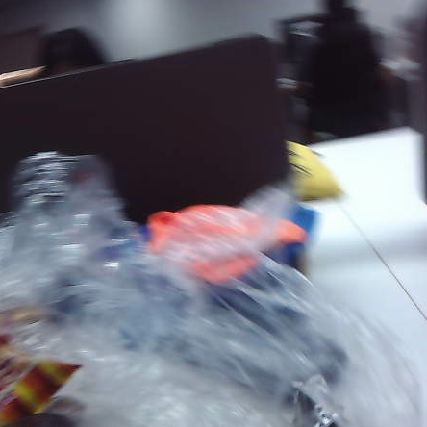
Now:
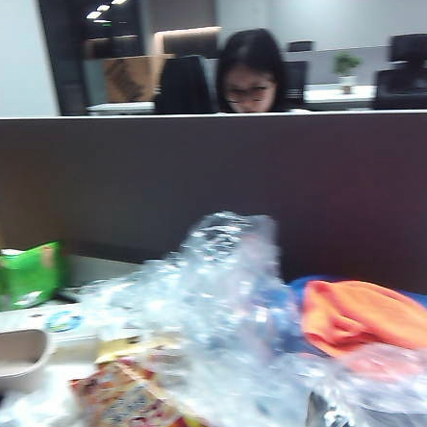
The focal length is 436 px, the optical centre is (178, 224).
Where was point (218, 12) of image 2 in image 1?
hidden
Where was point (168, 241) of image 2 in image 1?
hidden
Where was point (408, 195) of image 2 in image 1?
[225, 127]
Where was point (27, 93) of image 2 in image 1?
out of view
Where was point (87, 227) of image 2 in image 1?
out of view
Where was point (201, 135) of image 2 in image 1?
[21, 102]
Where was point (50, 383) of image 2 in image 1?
out of view
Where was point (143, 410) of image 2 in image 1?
out of view
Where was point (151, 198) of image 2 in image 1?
out of view
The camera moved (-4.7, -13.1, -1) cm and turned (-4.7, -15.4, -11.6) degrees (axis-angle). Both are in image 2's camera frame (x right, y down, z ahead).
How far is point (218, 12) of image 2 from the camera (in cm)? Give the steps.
In image 1: hidden, so can't triangulate
Depth by eye: about 420.1 cm
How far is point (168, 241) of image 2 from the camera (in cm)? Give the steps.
In image 1: hidden, so can't triangulate
Depth by eye: about 84.2 cm
